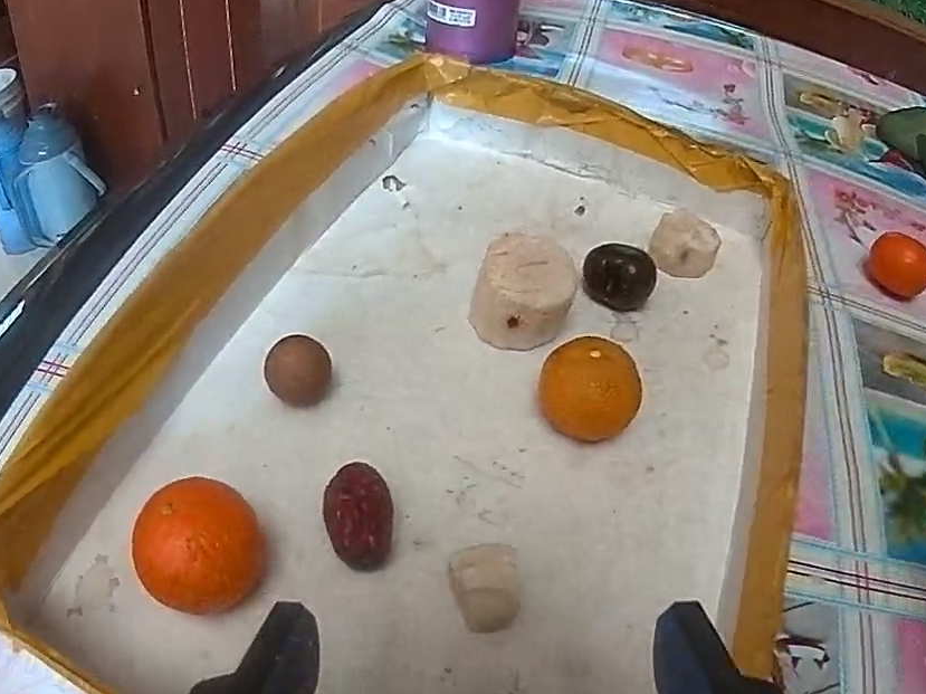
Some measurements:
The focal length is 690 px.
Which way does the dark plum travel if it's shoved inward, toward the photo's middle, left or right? left
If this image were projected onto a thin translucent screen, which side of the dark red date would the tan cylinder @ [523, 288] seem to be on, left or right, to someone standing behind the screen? left
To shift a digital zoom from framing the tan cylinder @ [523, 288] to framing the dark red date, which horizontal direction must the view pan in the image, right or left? left
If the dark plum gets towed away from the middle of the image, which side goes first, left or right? right
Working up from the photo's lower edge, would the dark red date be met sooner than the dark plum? yes
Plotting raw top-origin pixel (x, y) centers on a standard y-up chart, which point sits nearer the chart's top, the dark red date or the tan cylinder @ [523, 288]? the dark red date
